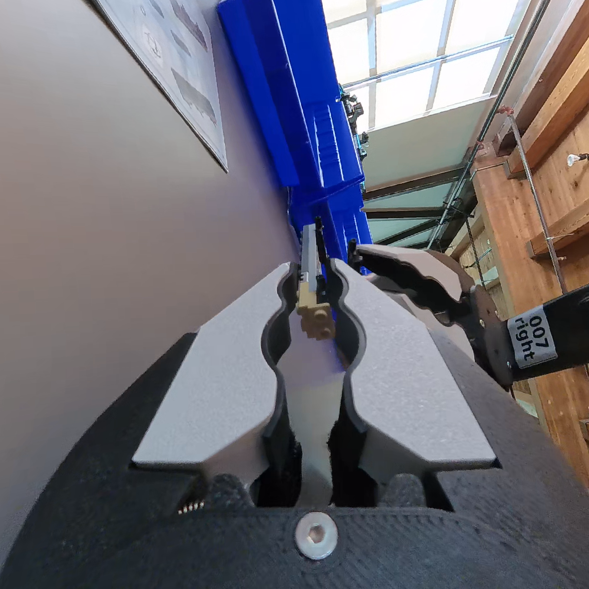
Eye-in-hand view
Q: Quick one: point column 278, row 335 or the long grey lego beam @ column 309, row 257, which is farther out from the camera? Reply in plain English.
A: Between the long grey lego beam @ column 309, row 257 and point column 278, row 335, the one lying at greater depth is the long grey lego beam @ column 309, row 257.
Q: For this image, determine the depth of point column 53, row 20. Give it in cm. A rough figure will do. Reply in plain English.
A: The z-distance from the camera to point column 53, row 20 is 12 centimeters.
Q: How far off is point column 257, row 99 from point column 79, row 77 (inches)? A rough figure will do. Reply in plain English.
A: Measured point to point, point column 79, row 77 and point column 257, row 99 are 11 inches apart.
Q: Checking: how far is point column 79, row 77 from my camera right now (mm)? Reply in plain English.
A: The distance between the lens and point column 79, row 77 is 124 millimeters.
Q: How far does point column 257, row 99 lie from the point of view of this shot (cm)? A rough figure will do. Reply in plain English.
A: The range from the camera to point column 257, row 99 is 37 centimeters.
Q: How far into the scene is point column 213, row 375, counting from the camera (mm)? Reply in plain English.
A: The range from the camera to point column 213, row 375 is 82 millimeters.
